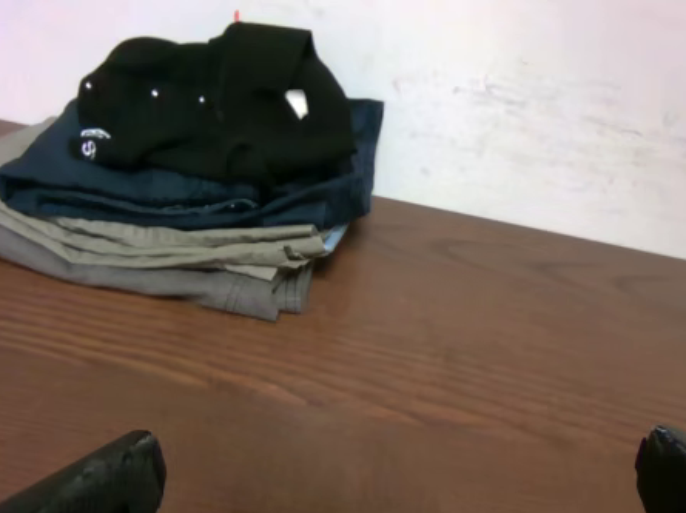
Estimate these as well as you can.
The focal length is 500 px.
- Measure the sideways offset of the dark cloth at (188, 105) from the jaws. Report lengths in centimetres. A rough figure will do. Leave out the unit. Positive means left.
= 17
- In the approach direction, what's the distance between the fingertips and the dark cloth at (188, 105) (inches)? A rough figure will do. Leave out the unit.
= 14
